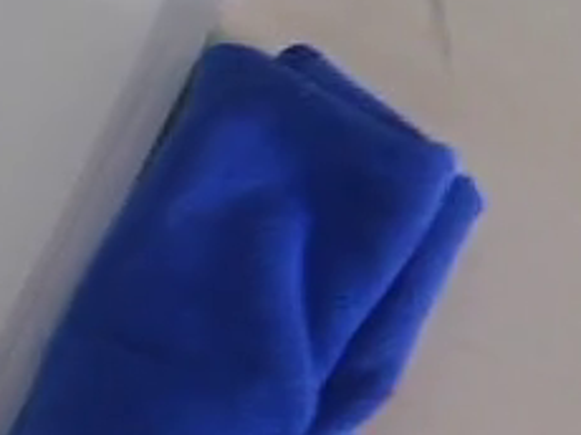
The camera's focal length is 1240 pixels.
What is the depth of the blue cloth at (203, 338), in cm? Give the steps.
Actual span ≈ 7.9 cm
Opposite edges: (86, 273), (358, 425)
Apparent span = √((358 - 86)² + (425 - 273)²) = 312 px
Depth = focal length · actual span / apparent span = 1240 · 7.9 / 312 = 31.4 cm
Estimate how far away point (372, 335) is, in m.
0.321
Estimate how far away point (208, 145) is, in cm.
31.5
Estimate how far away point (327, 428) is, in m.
0.315
